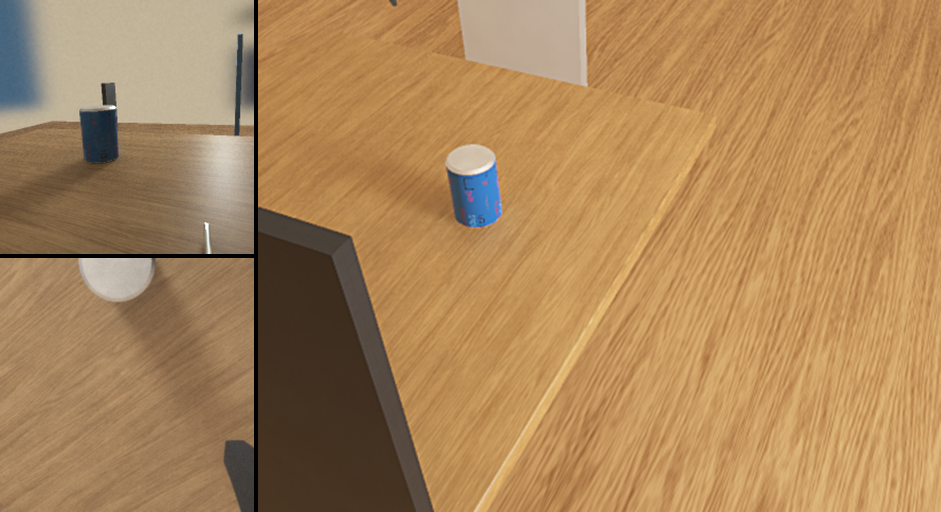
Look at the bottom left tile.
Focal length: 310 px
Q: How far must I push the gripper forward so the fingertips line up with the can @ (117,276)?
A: 22.6 centimetres
